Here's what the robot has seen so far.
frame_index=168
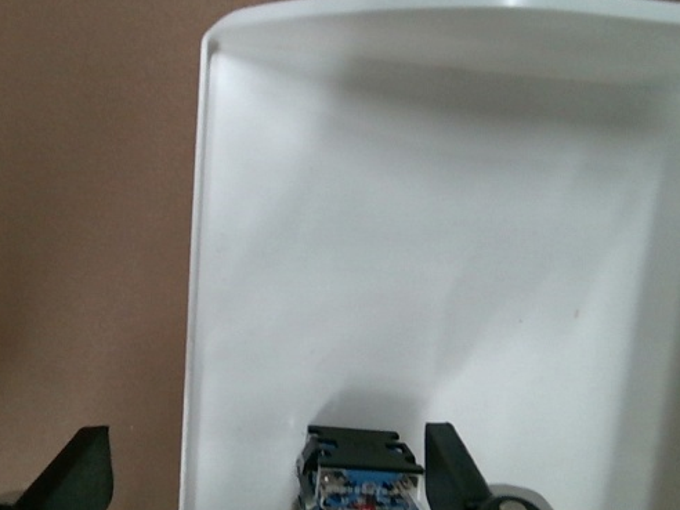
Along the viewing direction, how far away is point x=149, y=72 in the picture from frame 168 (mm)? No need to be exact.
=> 231mm.
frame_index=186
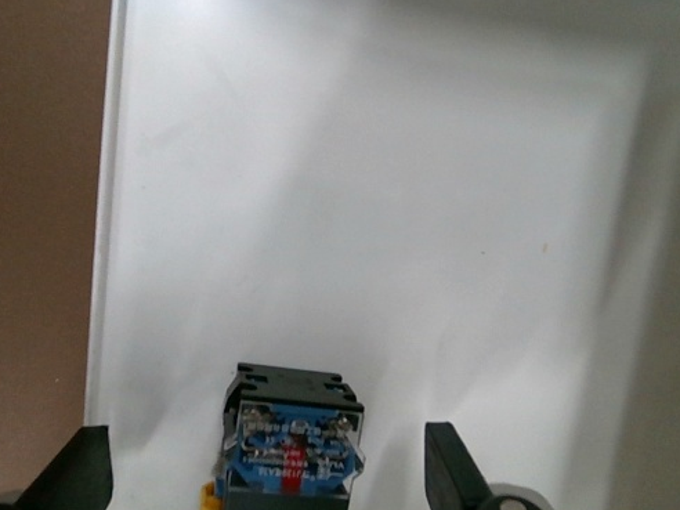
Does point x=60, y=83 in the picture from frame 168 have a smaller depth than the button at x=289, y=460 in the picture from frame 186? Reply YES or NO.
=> NO.
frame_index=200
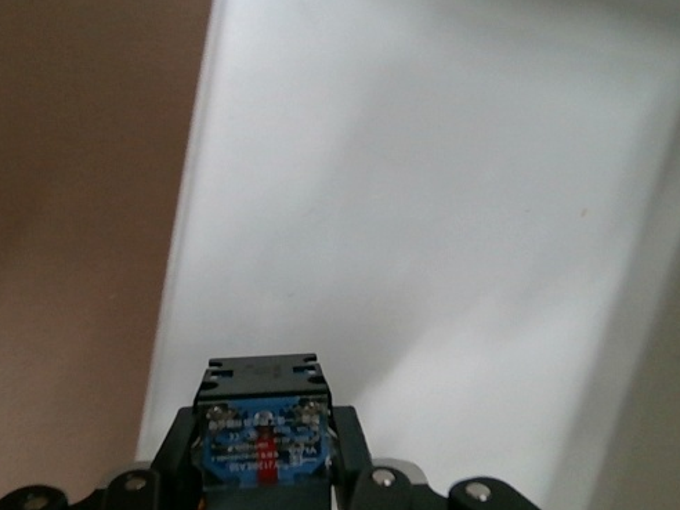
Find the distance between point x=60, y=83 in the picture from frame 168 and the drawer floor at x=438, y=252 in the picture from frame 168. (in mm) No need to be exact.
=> 178mm.
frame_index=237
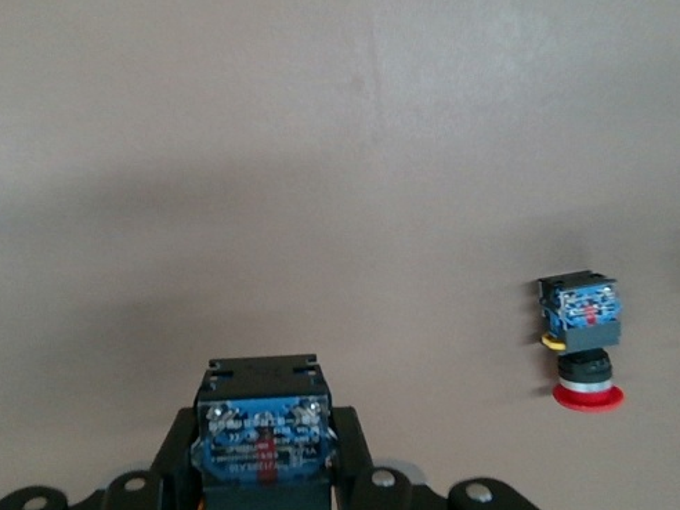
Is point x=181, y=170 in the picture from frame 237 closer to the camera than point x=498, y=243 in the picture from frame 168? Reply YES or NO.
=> NO.
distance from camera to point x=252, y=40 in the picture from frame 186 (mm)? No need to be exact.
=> 148mm.
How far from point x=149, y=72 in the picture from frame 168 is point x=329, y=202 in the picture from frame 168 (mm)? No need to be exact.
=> 117mm.
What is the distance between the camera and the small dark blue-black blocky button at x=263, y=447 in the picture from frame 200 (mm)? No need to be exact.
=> 130mm.
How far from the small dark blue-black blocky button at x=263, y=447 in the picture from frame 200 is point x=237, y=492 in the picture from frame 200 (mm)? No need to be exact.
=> 12mm.
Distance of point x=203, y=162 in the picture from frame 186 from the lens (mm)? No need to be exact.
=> 150mm.
